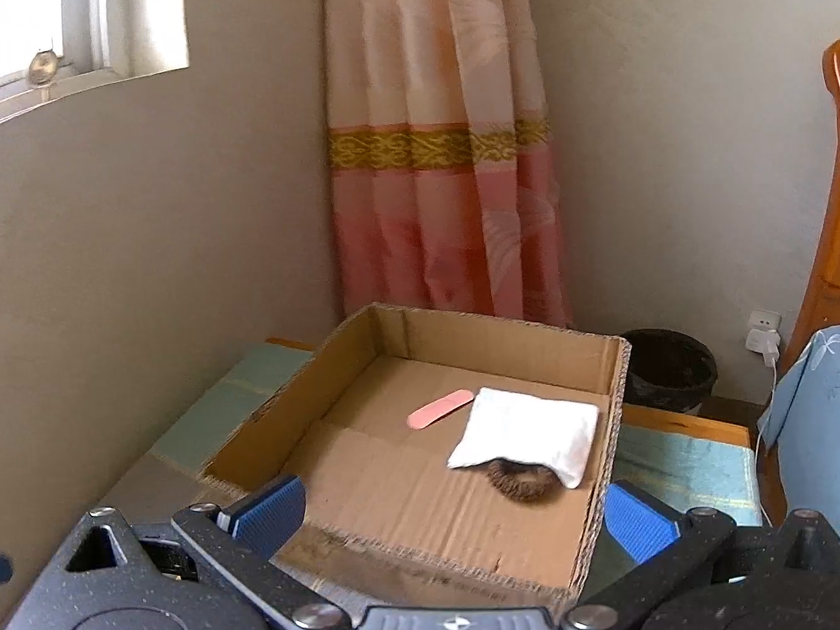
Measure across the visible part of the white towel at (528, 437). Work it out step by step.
True size ≈ 10.3 cm
Edges: (466, 427), (590, 448)
Size in pixels = √((590 − 466)² + (448 − 427)²) = 126 px
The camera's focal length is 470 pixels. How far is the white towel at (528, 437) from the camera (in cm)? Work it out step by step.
Depth = focal length × true size ÷ size in pixels = 470 × 10.3 ÷ 126 = 38.4 cm
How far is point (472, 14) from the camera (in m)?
0.509
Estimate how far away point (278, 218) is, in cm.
59.1
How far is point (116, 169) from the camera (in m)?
0.327
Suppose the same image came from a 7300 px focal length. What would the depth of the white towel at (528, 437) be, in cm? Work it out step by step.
Depth = focal length × true size ÷ size in pixels = 7300 × 10.3 ÷ 126 = 596.7 cm
